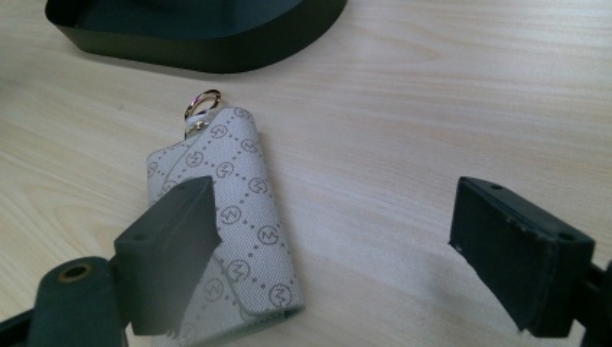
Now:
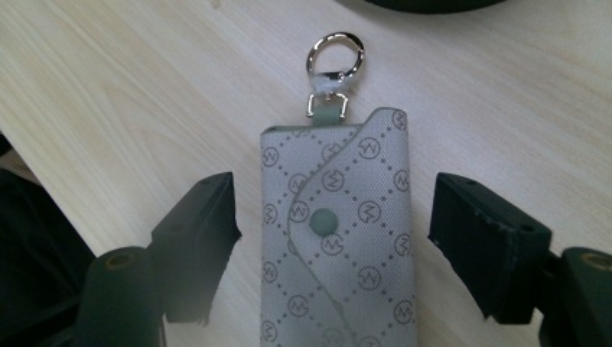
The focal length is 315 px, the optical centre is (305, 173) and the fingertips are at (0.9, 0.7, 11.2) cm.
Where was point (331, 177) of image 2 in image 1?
[192, 157]
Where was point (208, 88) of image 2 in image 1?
[113, 159]
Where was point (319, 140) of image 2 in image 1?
[186, 145]
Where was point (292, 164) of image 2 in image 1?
[167, 165]
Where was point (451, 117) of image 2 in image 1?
[291, 115]
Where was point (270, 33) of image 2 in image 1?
[160, 111]
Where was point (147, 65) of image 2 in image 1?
[64, 161]
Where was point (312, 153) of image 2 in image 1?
[181, 153]
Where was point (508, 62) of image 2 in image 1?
[318, 74]
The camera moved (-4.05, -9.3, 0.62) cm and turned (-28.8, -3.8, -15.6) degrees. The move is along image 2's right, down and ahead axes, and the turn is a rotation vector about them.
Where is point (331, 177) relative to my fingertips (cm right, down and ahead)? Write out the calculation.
Same point in image 1: (192, 157)
Lens distortion: small
Corrected for the turn = (192, 157) rotated by (28.8, 3.8, 15.6) degrees = (230, -52)
Disparity in y = -52 − 177 = -229 px
Pixels from centre = -52 − 173 = -225 px
Depth = (focal length × move down − pixels from centre × move ahead) ÷ disparity = (315 × (-9.3) − (-225) × 0.62) ÷ (-229) = (-2929.5 − (-139.5)) ÷ (-229) = -2790 ÷ (-229) = 12.2 cm
Right of the camera = (x − centre x) × depth ÷ focal length = (331 − 305) × 12.2 ÷ 315 = 1.0 cm
Down from the camera = (y − centre y) × depth ÷ focal length = (177 − 173) × 12.2 ÷ 315 = 0.2 cm
Offset = (right, down, depth) − fingertips = (1.0, 0.2, 12.2) − (0.9, 0.7, 11.2) = (0.1, -0.5, 1.0) cm
Is that point where the fingertips would close? maybe
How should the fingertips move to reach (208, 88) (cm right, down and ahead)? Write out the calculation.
Same point in image 1: (113, 159)
Lens distortion: small
Corrected for the turn = (113, 159) rotated by (28.8, 3.8, 15.6) degrees = (140, -75)
Disparity in y = -75 − 88 = -163 px
Pixels from centre = -75 − 173 = -248 px
Depth = (focal length × move down − pixels from centre × move ahead) ÷ disparity = (315 × (-9.3) − (-248) × 0.62) ÷ (-163) = (-2929.5 − (-153.76)) ÷ (-163) = -2775.74 ÷ (-163) = 17.0 cm
Right of the camera = (x − centre x) × depth ÷ focal length = (208 − 305) × 17.0 ÷ 315 = -5.2 cm
Down from the camera = (y − centre y) × depth ÷ focal length = (88 − 173) × 17.0 ÷ 315 = -4.6 cm
Offset = (right, down, depth) − fingertips = (-5.2, -4.6, 17.0) − (0.9, 0.7, 11.2) = (-6.1, -5.3, 5.8) cm
Is that point where the fingertips would close? no
